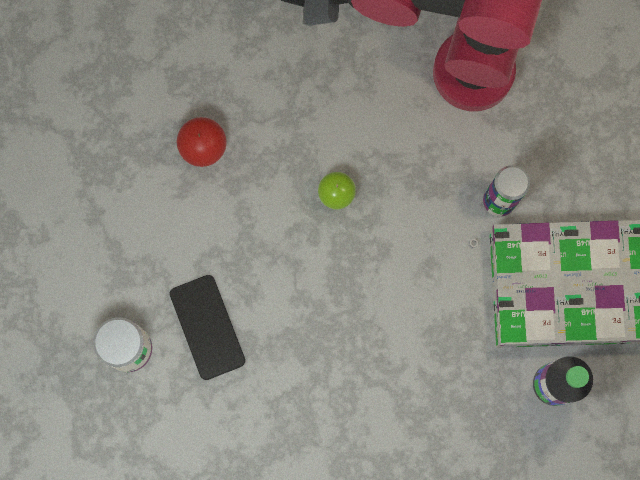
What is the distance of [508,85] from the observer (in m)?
1.94

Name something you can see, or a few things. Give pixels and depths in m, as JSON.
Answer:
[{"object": "phone", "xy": [207, 327], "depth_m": 1.891}, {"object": "can", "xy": [506, 190], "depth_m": 1.803}]

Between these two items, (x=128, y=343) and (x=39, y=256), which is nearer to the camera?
(x=128, y=343)

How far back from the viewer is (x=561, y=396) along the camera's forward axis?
175.4cm

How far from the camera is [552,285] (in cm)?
186.0

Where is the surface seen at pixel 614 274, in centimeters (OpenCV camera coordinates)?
(45.3, 5.3, 186.3)

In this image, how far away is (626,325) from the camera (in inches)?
72.80

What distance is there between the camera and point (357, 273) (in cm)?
191.5

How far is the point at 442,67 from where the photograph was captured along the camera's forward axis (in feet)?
6.37

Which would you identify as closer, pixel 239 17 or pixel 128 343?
pixel 128 343

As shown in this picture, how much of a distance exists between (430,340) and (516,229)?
8.62 inches

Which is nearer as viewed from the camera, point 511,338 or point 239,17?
point 511,338

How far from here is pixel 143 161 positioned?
194.7cm

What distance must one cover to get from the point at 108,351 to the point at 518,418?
2.087 ft

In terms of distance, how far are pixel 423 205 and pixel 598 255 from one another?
0.932 ft

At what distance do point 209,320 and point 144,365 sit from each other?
0.12 metres

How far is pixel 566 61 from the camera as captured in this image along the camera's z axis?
6.496ft

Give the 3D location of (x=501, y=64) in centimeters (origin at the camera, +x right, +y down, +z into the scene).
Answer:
(26.6, -25.7, 177.5)
